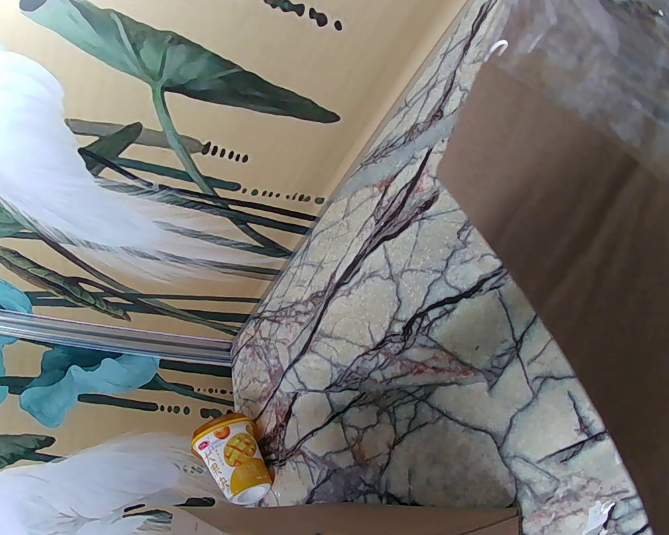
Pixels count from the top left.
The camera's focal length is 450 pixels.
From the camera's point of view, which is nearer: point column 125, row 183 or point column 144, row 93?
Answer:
Point column 144, row 93.
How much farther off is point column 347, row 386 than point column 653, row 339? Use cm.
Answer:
37.4 centimetres.
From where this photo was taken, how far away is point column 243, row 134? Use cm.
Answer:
46.9 centimetres.
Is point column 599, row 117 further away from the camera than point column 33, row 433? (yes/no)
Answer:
No.
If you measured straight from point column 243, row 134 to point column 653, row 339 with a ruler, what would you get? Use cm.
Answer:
46.5 centimetres.
